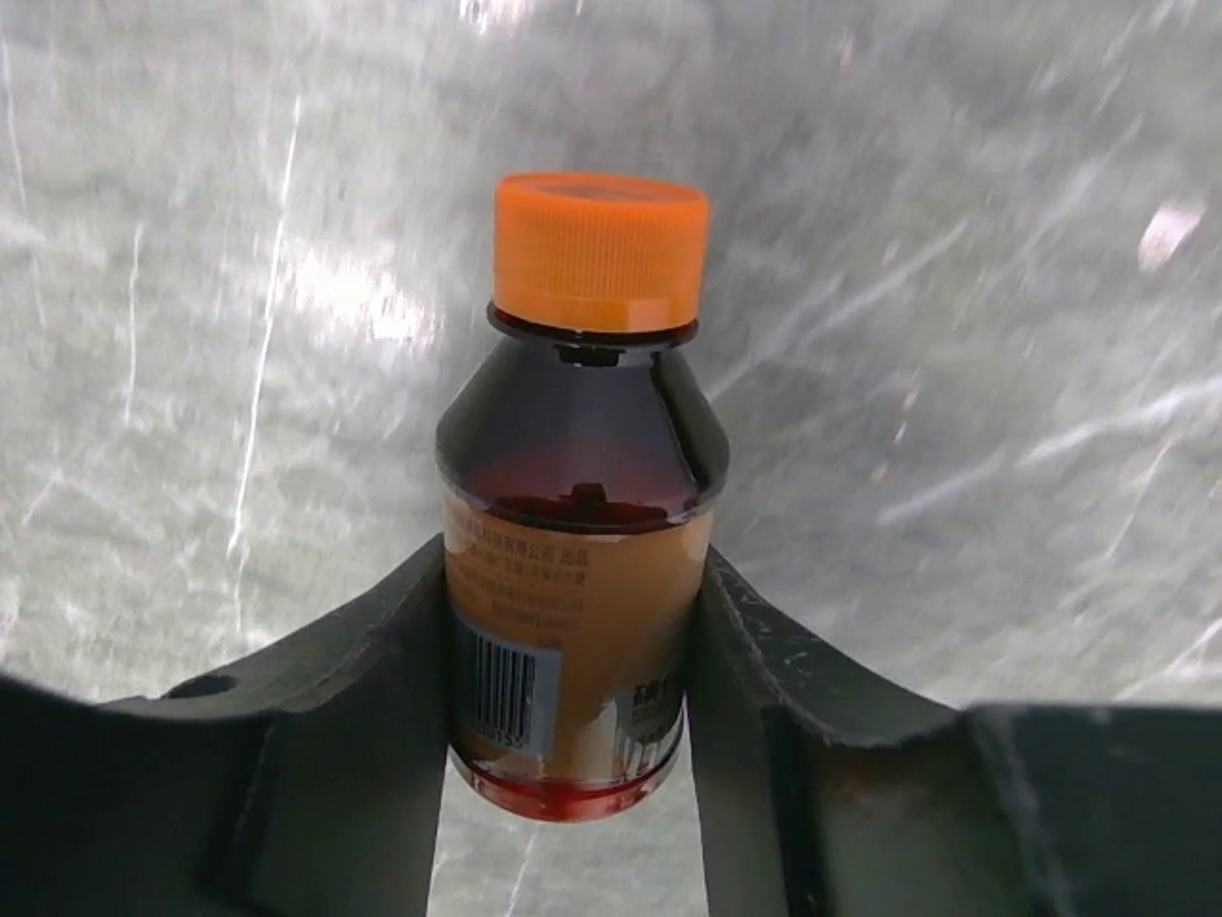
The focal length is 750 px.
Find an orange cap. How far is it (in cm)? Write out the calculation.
Position in the image: (600, 253)
Edge pixels: (495, 249), (703, 256)
Size in the image = √((703 - 495)² + (256 - 249)²) = 208 px
Real size ≈ 2.7 cm
Distance = focal length × real size / size in the image = 750 × 2.7 / 208 = 9.7 cm
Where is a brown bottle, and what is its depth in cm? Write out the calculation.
Position in the image: (583, 453)
Edge pixels: (443, 497), (715, 497)
Size in the image = 715 - 443 = 272 px
Real size ≈ 3.8 cm
Distance = focal length × real size / size in the image = 750 × 3.8 / 272 = 10.5 cm
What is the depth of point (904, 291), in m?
0.129
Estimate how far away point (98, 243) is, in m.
0.126
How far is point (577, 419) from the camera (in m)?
0.097
